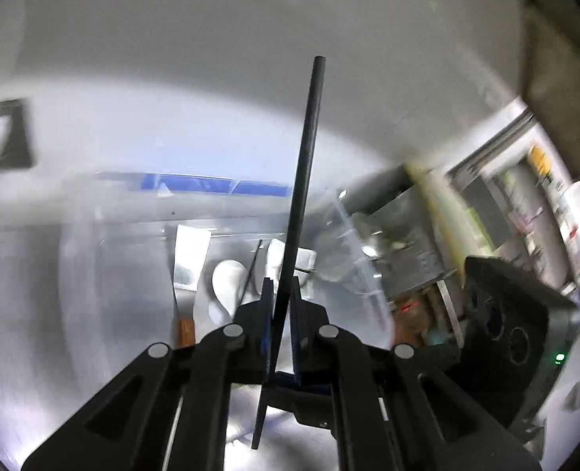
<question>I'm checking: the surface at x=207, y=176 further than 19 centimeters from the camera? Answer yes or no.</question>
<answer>Yes</answer>
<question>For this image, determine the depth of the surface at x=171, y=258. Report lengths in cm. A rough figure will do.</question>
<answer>~34 centimeters</answer>
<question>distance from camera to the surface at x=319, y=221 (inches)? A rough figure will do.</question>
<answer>~21 inches</answer>
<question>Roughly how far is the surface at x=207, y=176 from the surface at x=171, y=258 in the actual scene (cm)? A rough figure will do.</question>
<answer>~14 centimeters</answer>
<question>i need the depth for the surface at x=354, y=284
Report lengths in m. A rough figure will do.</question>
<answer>~0.44 meters</answer>
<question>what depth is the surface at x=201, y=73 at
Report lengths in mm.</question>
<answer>~171 millimeters</answer>
